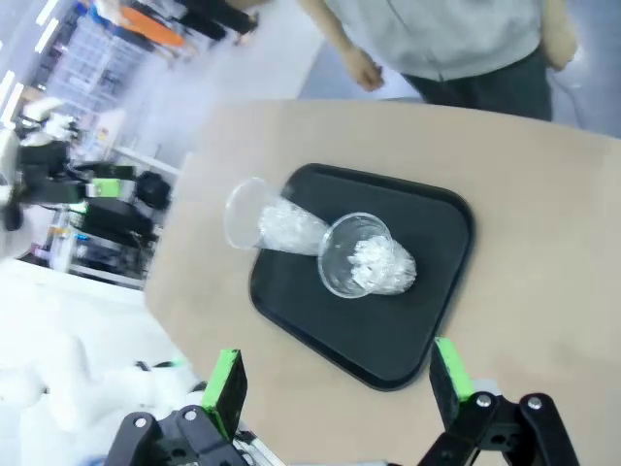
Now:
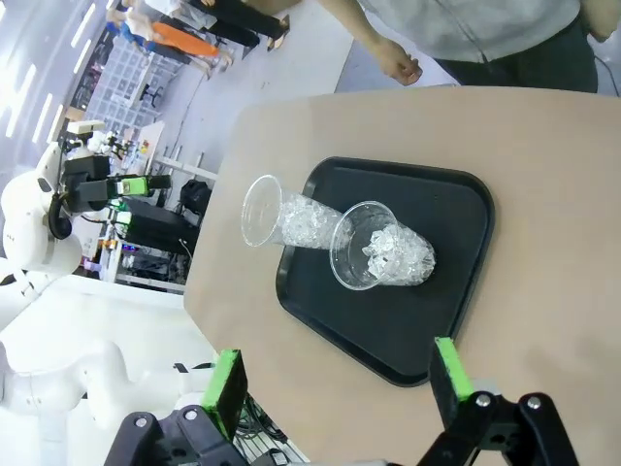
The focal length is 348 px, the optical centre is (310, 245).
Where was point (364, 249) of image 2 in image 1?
[349, 258]
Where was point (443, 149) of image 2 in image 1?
[428, 166]
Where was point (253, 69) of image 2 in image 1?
[218, 63]
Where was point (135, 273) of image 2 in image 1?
[86, 264]
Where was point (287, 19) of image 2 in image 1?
[256, 16]
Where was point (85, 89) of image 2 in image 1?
[45, 70]
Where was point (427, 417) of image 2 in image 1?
[406, 419]
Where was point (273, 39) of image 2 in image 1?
[240, 34]
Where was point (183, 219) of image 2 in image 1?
[136, 211]
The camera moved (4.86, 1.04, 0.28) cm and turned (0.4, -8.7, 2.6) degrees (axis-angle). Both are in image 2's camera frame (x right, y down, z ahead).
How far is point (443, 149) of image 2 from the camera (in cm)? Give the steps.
In image 1: (428, 166)
Lens distortion: too large to triangulate
Depth by eye ~ 41.5 cm
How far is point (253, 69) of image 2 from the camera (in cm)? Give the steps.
In image 1: (218, 63)
Lens distortion: too large to triangulate
Depth by eye ~ 301.7 cm
